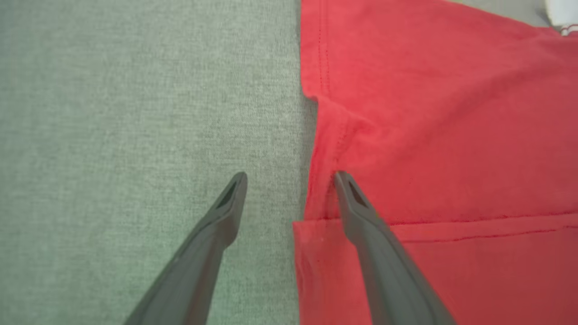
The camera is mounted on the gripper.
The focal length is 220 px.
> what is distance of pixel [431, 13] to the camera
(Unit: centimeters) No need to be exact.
about 17 centimeters
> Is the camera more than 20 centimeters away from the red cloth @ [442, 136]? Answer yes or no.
no
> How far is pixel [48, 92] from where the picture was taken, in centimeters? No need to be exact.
about 12 centimeters
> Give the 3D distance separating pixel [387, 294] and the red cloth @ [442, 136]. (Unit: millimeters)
about 123 millimeters
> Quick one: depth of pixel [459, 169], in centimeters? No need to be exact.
about 13 centimeters
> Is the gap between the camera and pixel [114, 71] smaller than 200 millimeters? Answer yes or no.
yes
